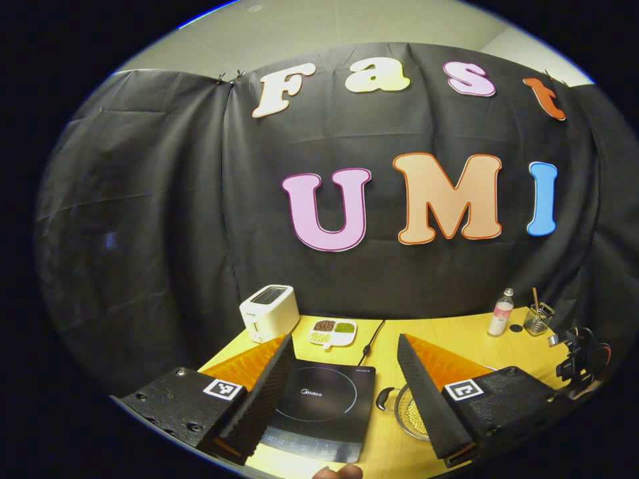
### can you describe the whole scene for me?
A fisheye view looks over a yellow table set up with kitchen items, including a cooktop, a toaster and a tray of food. Black curtains hang behind it with large colourful letters on them. Two gripper jaws reach in from the lower left and right.

### Can you tell me whether the spot at column 191, row 249 or the small bottle at pixel column 500, row 315 is closer to the camera?
the small bottle at pixel column 500, row 315

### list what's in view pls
A toaster, a divided tray of food, an induction cooktop, a round container of yellow bits, a bottle, a utensil holder, gripper jaws, fingertips and big letters on a black curtain.

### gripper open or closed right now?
Open

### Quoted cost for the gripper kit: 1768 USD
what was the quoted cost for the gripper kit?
1768 USD

### Kindly provide the distance between the spot at column 454, row 340 and the small bottle at pixel column 500, row 315. In cm, please. A rough figure will do. Write numbers in words.
seventeen centimetres

